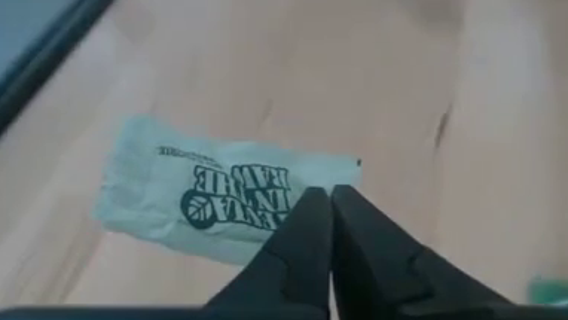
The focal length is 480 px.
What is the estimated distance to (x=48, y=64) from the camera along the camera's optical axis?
301 mm

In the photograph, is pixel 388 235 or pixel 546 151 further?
pixel 546 151

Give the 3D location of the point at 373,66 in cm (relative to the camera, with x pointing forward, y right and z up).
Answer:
(26.8, 5.0, 5.2)

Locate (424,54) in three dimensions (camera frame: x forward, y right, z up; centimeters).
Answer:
(26.9, 7.8, 5.9)

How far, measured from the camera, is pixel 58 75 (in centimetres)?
29.6

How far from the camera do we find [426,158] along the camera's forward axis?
0.743ft

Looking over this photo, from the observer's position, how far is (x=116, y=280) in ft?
0.675

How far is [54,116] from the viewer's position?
0.273m

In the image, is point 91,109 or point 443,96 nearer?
point 443,96

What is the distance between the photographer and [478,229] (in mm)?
202

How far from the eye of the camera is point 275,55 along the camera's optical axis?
0.282 m

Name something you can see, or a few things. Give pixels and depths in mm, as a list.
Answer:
- green-and-white sweetener packet (213, 198): 112 mm

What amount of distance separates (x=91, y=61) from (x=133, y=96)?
0.049 metres

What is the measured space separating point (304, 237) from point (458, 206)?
148 millimetres

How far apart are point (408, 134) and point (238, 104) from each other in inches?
3.54

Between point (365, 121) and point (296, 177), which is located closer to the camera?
point (296, 177)

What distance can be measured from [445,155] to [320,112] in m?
0.066

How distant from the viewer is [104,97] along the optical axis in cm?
27.8
